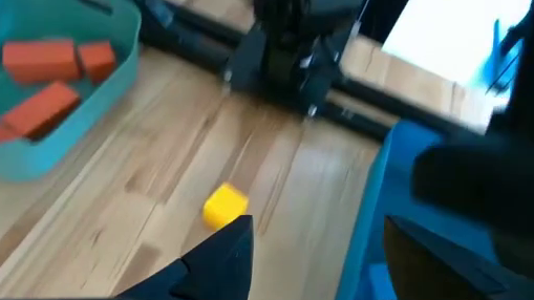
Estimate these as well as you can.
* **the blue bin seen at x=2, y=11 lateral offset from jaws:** 29.8cm to the left
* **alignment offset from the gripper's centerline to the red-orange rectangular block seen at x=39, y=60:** 26.1cm to the left, then 3.9cm up
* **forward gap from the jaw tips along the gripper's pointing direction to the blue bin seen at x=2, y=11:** 27.5cm
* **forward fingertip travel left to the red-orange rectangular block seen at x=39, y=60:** 25.7cm
